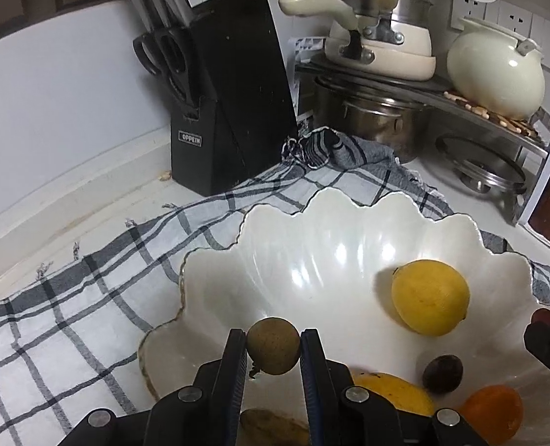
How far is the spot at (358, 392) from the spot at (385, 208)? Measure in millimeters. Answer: ~195 millimeters.
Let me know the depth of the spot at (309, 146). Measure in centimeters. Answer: ~39.9 centimeters.
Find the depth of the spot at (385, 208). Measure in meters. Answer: ~0.244 meters.
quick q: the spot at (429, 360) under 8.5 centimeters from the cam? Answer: Nope.
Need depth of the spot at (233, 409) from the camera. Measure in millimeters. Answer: ~71 millimeters.
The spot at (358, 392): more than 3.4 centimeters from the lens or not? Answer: Yep.
